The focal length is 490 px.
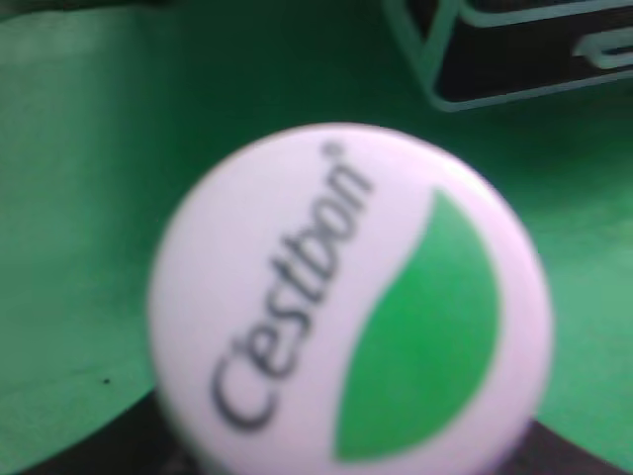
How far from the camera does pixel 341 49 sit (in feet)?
1.69

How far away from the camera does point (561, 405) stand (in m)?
0.33

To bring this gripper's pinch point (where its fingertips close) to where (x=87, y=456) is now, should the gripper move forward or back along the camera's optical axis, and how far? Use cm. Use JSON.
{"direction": "back", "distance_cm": 5.8}

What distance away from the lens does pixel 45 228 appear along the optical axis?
39.4cm

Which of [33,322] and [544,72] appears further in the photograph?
[544,72]

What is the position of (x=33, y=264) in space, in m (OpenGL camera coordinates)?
(-0.218, -0.033, -0.377)

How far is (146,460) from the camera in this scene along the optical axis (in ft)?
0.21

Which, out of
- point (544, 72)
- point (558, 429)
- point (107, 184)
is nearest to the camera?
point (558, 429)

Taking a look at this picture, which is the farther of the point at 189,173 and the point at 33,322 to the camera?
the point at 189,173

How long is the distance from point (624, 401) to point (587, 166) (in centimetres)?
20.4

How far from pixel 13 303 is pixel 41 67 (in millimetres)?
247

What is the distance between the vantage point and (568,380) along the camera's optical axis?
0.34 m

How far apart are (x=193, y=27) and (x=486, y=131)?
32.1 centimetres

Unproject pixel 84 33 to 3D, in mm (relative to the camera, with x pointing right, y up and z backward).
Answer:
(-240, 195, -508)

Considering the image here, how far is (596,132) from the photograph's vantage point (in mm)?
462

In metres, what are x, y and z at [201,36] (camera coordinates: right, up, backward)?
(-0.121, 0.195, -0.514)

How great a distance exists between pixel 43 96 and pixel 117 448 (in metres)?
0.48

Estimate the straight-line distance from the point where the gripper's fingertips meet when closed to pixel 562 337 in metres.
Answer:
0.30

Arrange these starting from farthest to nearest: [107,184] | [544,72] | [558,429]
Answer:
[544,72] > [107,184] > [558,429]

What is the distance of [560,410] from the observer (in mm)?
332

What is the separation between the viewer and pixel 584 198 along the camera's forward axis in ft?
1.39

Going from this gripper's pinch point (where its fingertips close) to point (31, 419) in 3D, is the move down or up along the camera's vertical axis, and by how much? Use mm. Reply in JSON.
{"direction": "down", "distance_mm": 98}

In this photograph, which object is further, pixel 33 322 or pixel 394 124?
pixel 394 124

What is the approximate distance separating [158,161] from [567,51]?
1.249 ft

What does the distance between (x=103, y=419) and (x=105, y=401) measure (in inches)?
0.44

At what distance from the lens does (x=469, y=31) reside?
0.40m

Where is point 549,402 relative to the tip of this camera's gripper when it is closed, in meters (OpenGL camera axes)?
(0.156, -0.091, -0.214)
